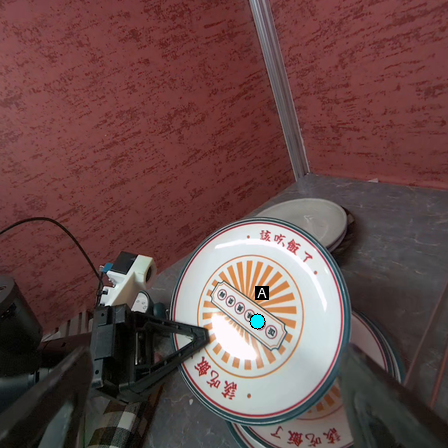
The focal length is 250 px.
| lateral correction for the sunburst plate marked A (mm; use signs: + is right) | +48 |
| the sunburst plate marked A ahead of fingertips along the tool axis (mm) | 117 |
